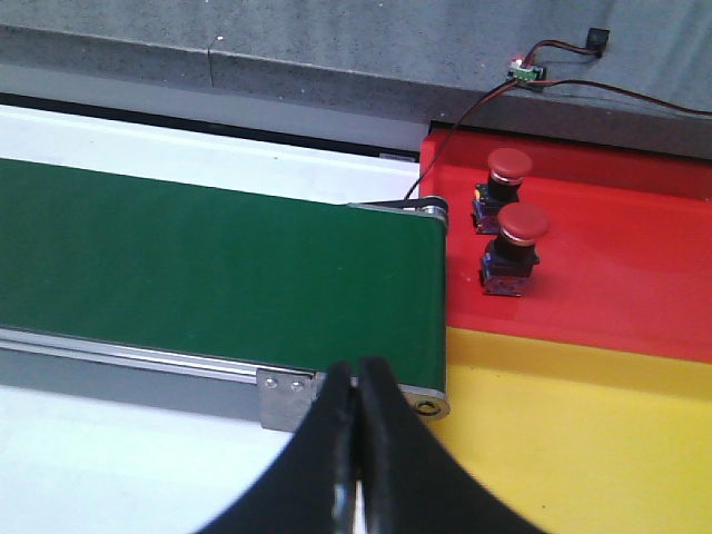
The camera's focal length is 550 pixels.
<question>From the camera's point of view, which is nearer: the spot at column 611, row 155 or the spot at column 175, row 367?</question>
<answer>the spot at column 175, row 367</answer>
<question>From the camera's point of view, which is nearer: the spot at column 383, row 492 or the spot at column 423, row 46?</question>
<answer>the spot at column 383, row 492</answer>
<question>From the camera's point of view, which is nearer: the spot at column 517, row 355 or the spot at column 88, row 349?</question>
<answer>the spot at column 88, row 349</answer>
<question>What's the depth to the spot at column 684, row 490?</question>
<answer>35.5 cm</answer>
